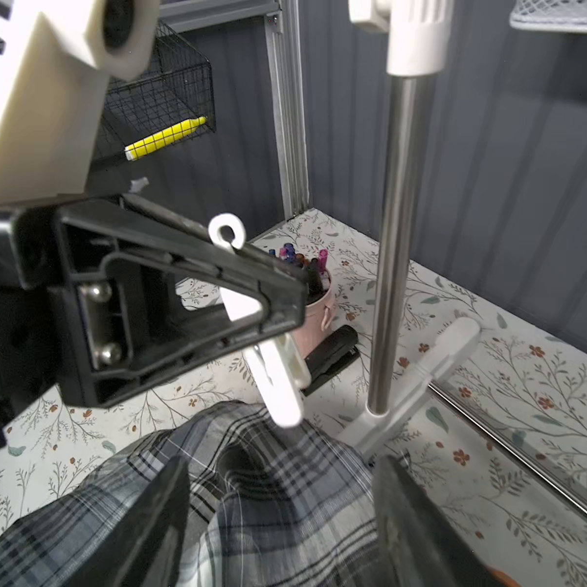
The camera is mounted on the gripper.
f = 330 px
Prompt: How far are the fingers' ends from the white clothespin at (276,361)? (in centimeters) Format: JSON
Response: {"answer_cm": 3.9}

